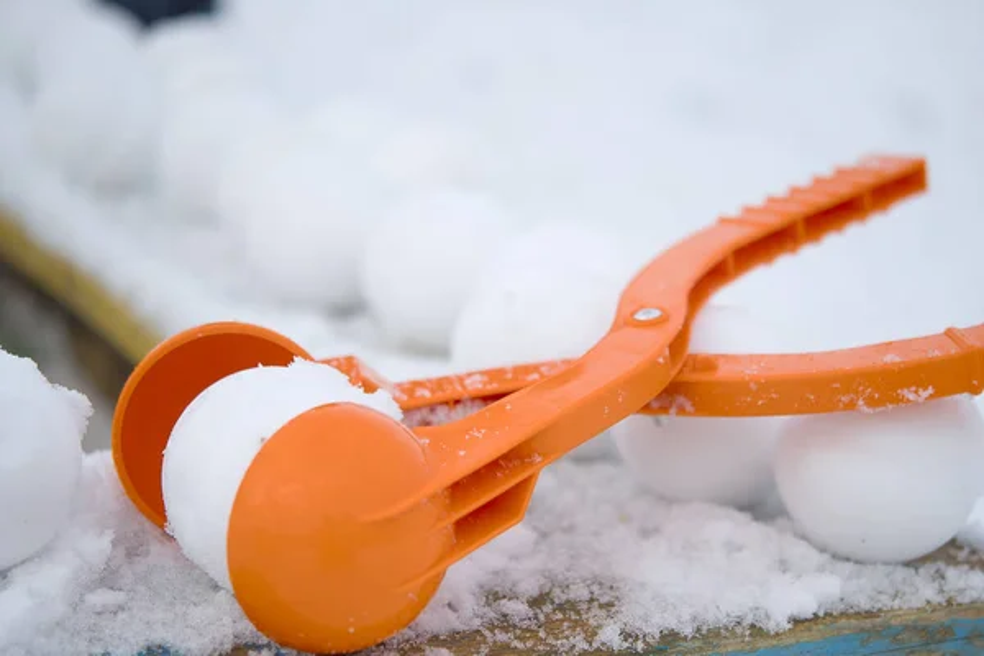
how far the white snowball seen at (235,446) from the orange scoop seen at (474,473)
Answer in a sentence. -> The distance from the white snowball seen at (235,446) to the orange scoop seen at (474,473) is 0.076 meters.
The spot at (837,302) vs the orange scoop seen at (474,473), which is nearer the lens? Answer in a sentence. -> Between the spot at (837,302) and the orange scoop seen at (474,473), the one closer to the camera is the orange scoop seen at (474,473).
Report the point-to-point distance between the orange handle seen at (633,350) and the spot at (574,478). Answer in a sentence. -> The orange handle seen at (633,350) and the spot at (574,478) are 0.104 meters apart.
Check whether the distance from the camera to the orange handle seen at (633,350) is below 0.8 meters. -> Yes.
Which has the larger depth value, the spot at (889,189) or the white snowball seen at (235,446)? Answer in a sentence. -> Between the spot at (889,189) and the white snowball seen at (235,446), the more distant from the lens is the spot at (889,189).
Which is further off, the spot at (843,427) or the spot at (574,478)? Answer in a sentence. -> Of the spot at (843,427) and the spot at (574,478), the more remote from the camera is the spot at (574,478).
how far is it the spot at (843,427) to the spot at (889,189)
Answer in a sentence. -> In the real scene, the spot at (843,427) and the spot at (889,189) are separated by 0.187 meters, point to point.
